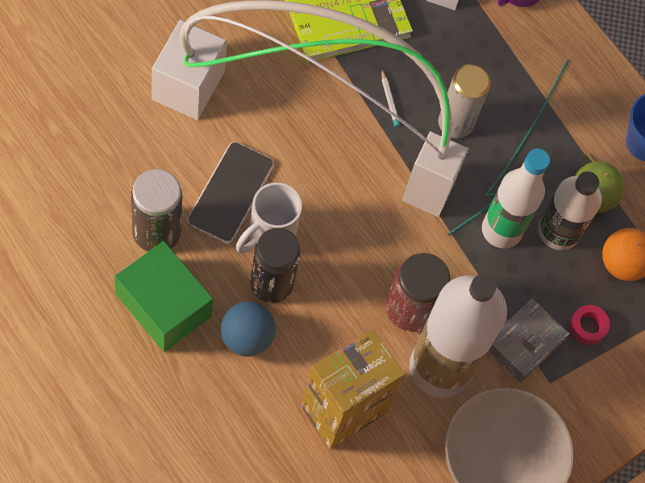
Prompt: How far from the camera would you say the bottle at pixel (516, 201) is (centimeters)?
Response: Around 212 centimeters.

Prompt: Tell me the distance between the camera and the jar at pixel (275, 265). I need it in centimeters.
Response: Around 207 centimeters.

Prompt: Camera distance of the ball at pixel (247, 328) (centimeters)?
Response: Around 210 centimeters.

Prompt: What is the distance between the jar at pixel (275, 265) and pixel (617, 85), measured point to point (centimeters)?
Response: Around 65 centimeters.

Prompt: For this image, determine the depth of pixel (399, 412). I need it in centimeters.
Response: Around 215 centimeters.

